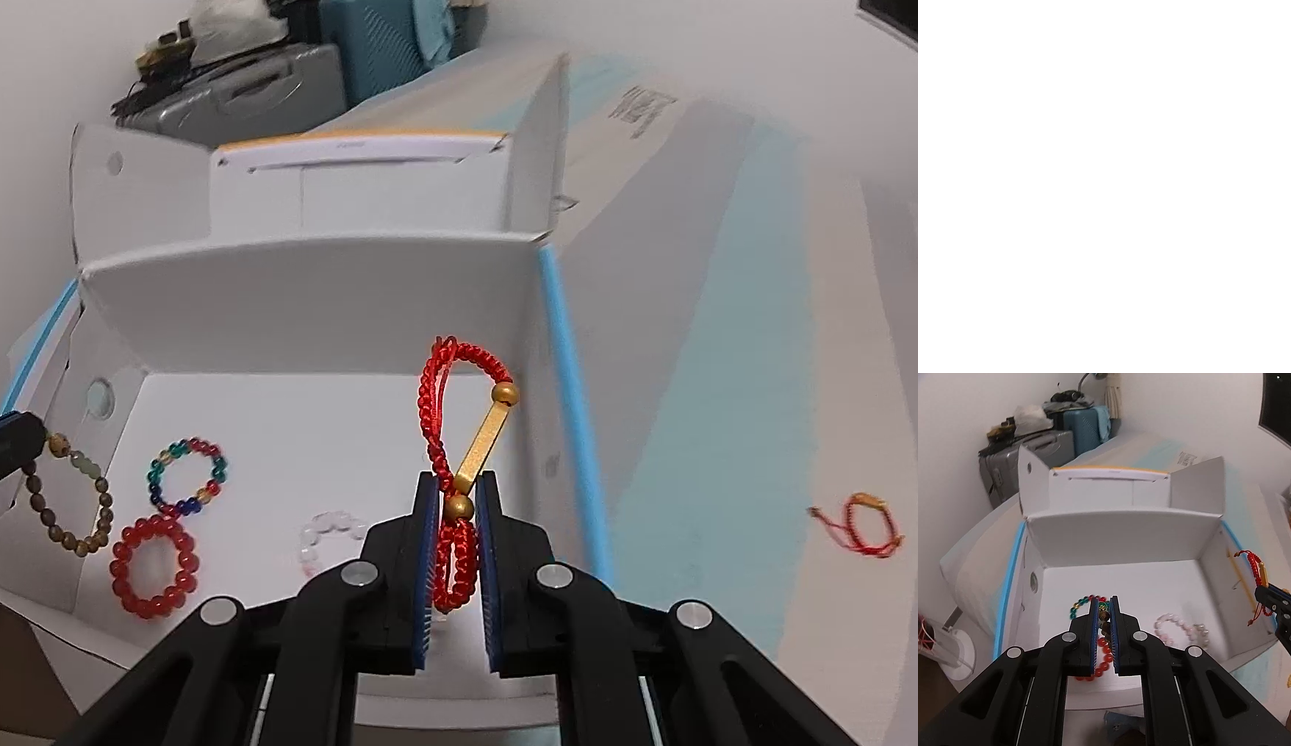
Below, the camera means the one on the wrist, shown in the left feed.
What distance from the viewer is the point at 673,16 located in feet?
2.434

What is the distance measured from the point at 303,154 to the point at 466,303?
30.0 centimetres

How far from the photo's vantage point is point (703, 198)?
561mm

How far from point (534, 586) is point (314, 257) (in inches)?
9.16

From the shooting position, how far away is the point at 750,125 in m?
0.756

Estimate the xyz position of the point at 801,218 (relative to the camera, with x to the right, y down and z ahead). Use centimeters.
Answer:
(55.2, -25.0, 54.6)

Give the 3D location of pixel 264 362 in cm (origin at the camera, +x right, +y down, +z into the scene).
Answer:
(-14.9, -0.8, 32.4)

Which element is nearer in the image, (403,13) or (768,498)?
(768,498)

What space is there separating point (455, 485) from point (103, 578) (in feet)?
0.966

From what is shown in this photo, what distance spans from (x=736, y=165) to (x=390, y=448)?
2.533 feet

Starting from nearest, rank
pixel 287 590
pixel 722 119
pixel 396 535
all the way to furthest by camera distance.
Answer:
pixel 396 535 → pixel 287 590 → pixel 722 119

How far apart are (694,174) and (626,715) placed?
30.36 inches

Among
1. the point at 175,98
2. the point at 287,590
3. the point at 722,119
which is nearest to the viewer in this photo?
the point at 287,590

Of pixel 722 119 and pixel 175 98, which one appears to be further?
pixel 722 119

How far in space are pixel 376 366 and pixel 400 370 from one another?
1.8 centimetres

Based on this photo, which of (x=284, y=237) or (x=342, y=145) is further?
(x=342, y=145)

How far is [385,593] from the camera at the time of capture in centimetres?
7.2

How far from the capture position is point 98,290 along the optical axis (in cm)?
25.7

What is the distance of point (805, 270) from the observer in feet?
1.519

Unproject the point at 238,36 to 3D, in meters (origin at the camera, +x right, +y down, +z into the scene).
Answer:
(-0.419, -0.638, 0.605)

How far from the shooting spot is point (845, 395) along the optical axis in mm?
326

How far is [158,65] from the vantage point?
559 mm

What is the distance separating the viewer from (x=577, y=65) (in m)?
0.884
